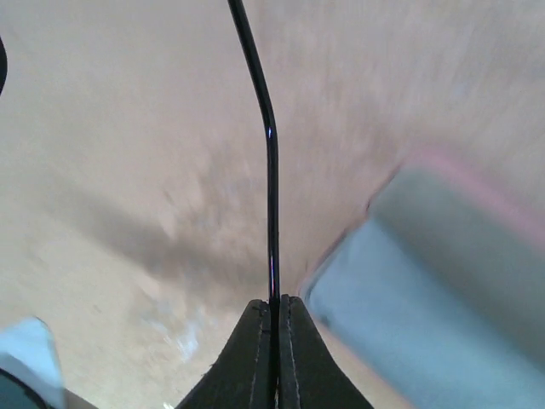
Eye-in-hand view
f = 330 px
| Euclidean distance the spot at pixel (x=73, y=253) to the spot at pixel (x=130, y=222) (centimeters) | 4.1 |
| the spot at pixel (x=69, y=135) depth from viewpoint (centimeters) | 24.3 |
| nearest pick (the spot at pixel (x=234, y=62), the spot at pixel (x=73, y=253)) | spot at pixel (x=73, y=253) |
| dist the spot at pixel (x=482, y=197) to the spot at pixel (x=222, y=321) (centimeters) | 19.2 |
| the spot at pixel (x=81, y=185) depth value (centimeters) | 23.1 |
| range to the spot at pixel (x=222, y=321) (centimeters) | 20.6 |
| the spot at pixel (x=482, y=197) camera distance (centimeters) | 22.6 |
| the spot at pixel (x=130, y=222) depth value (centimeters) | 22.4 |
